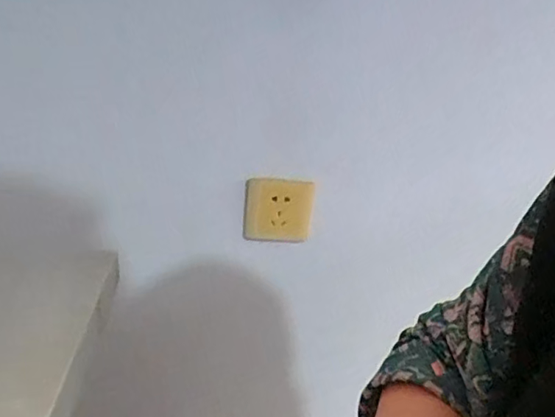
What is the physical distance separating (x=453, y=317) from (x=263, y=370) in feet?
1.89

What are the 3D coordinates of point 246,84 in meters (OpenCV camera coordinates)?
(-0.030, -0.120, 0.562)

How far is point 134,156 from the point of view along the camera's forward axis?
591mm

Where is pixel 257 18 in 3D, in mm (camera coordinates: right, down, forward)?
(-16, -156, 480)

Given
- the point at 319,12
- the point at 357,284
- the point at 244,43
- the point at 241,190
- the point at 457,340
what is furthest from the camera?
the point at 357,284

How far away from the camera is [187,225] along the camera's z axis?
795 millimetres

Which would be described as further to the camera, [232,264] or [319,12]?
[232,264]

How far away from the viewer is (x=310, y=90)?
0.67 m

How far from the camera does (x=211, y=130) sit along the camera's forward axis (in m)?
0.60

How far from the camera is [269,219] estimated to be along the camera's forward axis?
0.77m

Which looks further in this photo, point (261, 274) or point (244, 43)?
point (261, 274)

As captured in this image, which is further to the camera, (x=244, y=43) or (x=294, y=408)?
(x=294, y=408)

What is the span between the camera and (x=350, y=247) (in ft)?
2.86

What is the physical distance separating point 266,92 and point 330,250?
314 millimetres

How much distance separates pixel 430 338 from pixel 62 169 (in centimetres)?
41.1

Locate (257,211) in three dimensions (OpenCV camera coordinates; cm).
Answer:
(-2.7, 0.4, 76.8)

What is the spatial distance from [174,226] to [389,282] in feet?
1.21

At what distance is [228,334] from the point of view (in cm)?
84.6

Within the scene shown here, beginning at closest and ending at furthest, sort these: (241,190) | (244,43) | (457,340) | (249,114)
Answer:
(457,340) → (244,43) → (249,114) → (241,190)

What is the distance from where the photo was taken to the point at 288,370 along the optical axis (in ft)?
3.02

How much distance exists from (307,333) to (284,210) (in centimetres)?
24.3

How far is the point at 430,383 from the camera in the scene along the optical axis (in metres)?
0.35

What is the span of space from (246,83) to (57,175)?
0.762 ft
